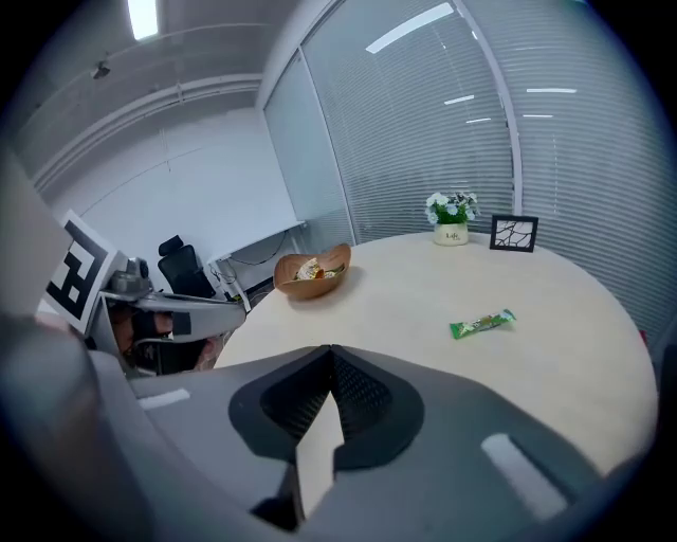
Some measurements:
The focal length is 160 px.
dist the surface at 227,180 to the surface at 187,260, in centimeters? 109.7 cm
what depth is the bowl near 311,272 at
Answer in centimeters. 39.5 cm
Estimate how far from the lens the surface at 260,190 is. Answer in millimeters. 1816 mm
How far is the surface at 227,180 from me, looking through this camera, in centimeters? 161.0 cm
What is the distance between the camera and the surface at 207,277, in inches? 68.6 in
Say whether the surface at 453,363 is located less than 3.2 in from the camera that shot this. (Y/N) N
